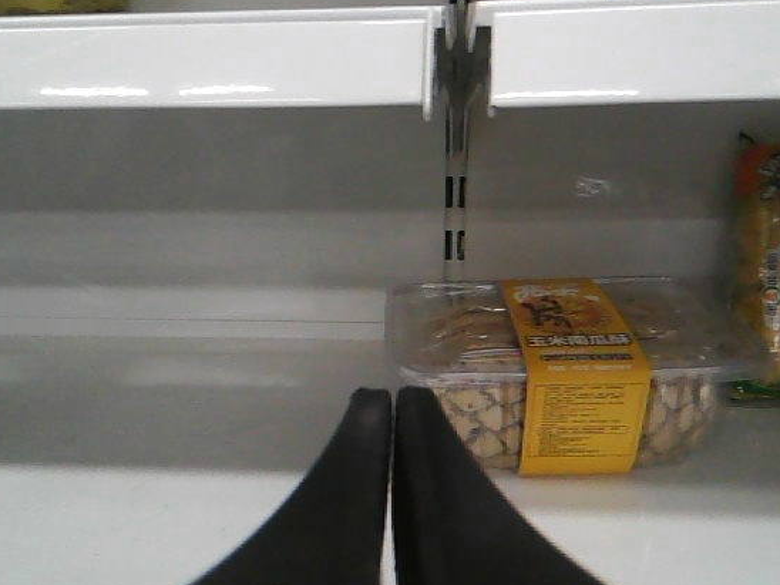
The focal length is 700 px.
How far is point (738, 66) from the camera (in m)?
0.20
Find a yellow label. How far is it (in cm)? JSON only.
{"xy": [568, 372], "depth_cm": 42.2}
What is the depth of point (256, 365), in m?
0.63
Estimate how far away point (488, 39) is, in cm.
22.2
